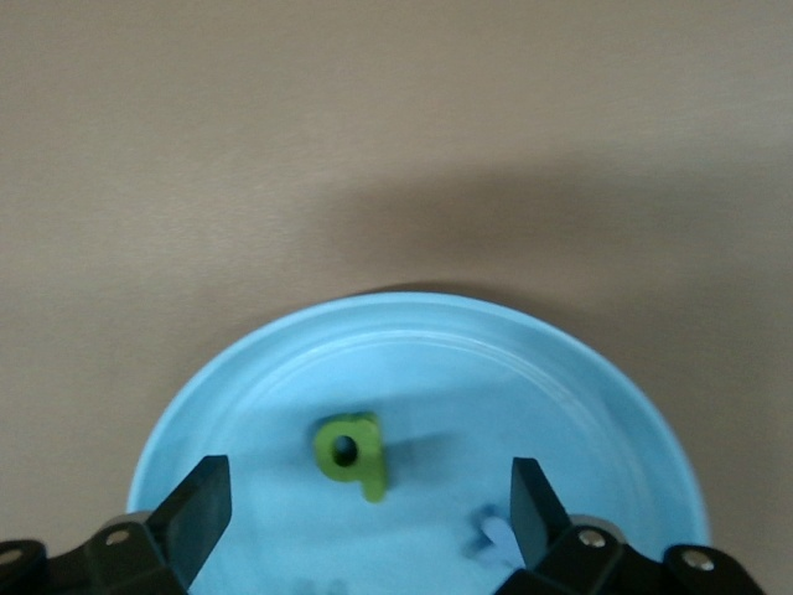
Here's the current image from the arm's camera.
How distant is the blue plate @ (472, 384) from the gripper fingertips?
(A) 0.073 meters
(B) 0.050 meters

(B)

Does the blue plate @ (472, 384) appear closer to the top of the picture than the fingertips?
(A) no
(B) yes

(B)

